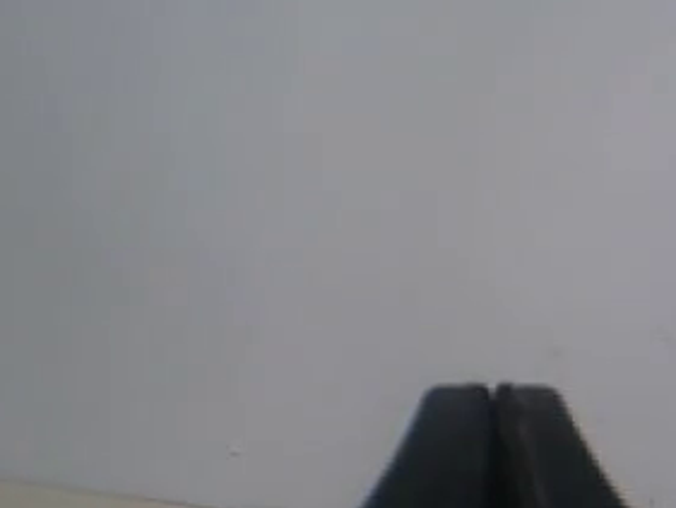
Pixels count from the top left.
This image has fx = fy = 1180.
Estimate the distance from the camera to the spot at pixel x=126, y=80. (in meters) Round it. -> 0.66 m
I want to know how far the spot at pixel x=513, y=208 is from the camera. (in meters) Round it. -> 0.67 m
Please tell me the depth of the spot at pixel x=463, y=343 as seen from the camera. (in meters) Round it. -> 0.70 m
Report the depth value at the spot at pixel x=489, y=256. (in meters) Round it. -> 0.68 m
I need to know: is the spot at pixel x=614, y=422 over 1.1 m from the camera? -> no
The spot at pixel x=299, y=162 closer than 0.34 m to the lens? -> no
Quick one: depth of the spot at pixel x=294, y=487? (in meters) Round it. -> 0.72 m
